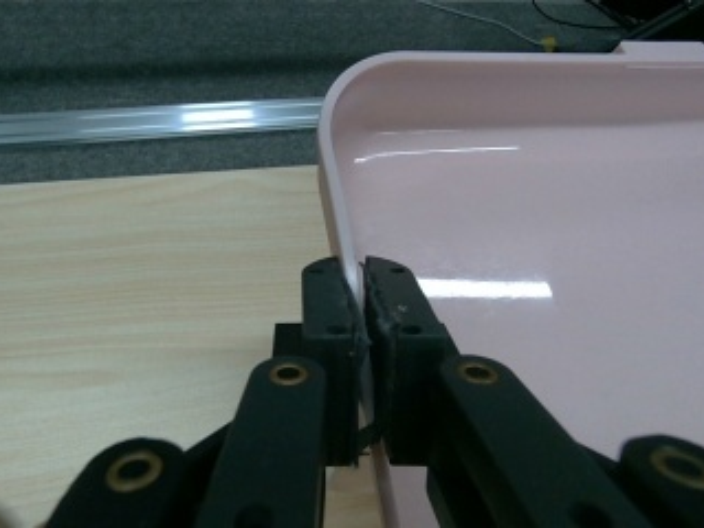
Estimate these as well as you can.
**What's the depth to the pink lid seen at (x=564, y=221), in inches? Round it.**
8 in

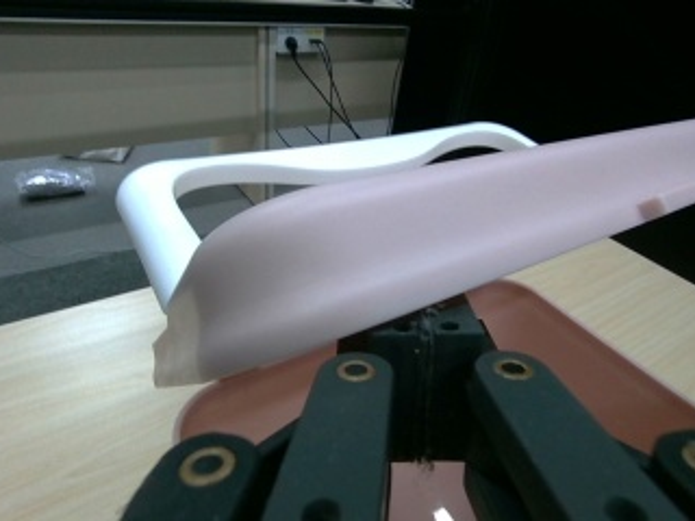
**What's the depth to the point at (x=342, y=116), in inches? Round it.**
68 in

